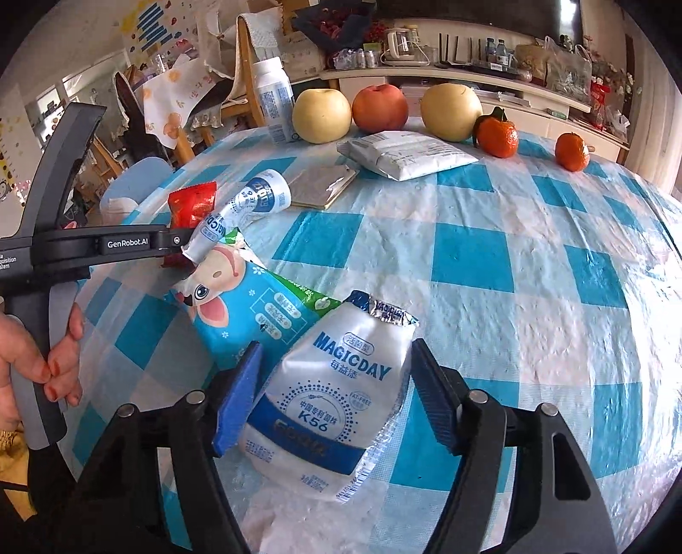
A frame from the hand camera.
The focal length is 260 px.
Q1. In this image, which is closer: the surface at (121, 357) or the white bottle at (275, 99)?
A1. Pretty sure it's the surface at (121, 357).

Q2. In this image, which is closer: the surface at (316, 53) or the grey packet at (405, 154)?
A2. Pretty sure it's the grey packet at (405, 154).

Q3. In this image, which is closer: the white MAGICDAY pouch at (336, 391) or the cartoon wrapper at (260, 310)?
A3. Pretty sure it's the white MAGICDAY pouch.

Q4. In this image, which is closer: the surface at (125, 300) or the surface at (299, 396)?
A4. Pretty sure it's the surface at (299, 396).

